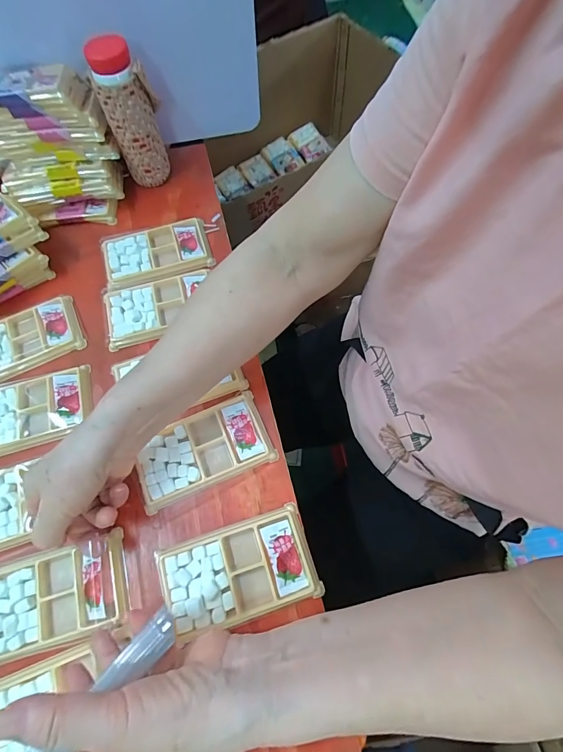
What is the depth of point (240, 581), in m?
0.321
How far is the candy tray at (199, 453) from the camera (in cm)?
37.3
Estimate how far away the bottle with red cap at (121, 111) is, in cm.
47.2
